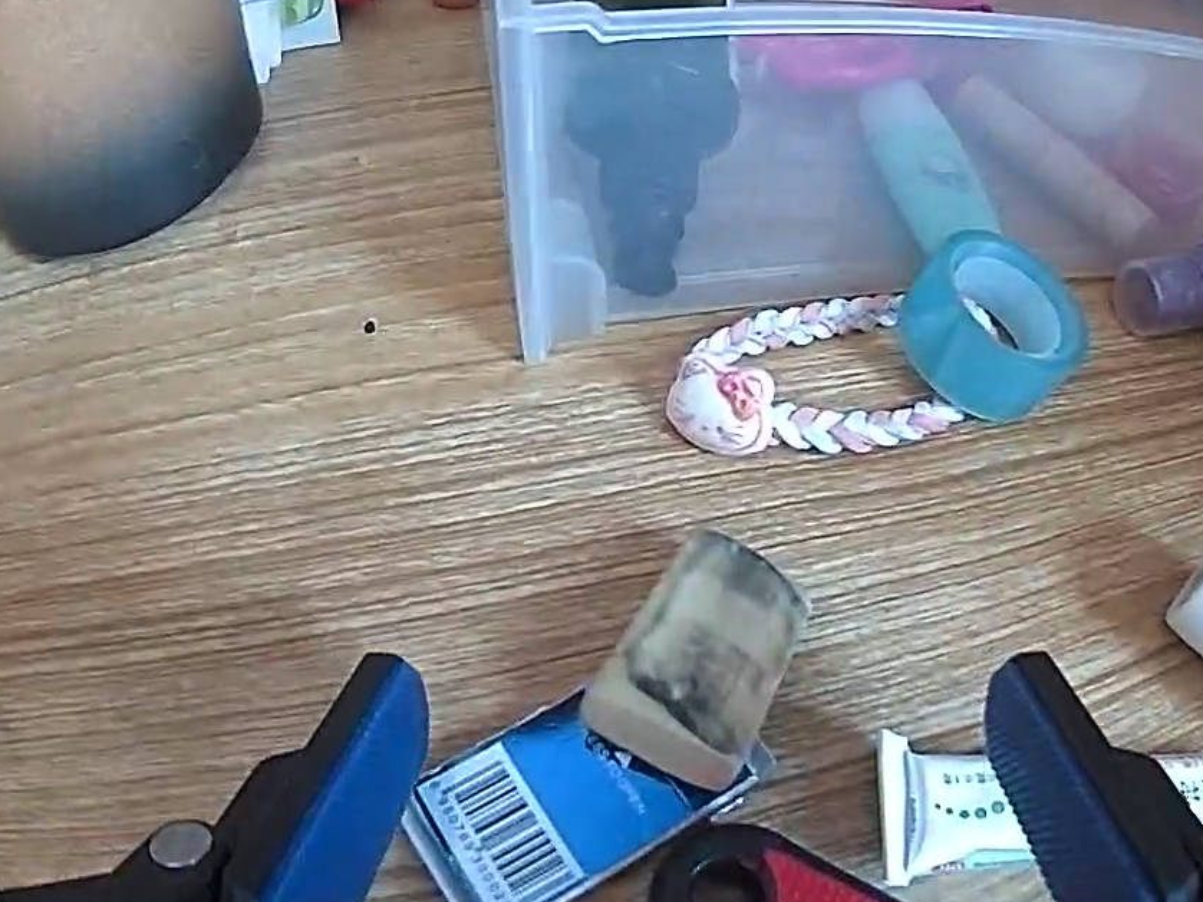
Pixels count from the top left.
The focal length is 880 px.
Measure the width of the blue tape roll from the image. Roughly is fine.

I'd put it at 4 centimetres.

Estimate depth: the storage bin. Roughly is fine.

The depth is 15 centimetres.

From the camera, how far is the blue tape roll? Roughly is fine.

It's 17 centimetres away.

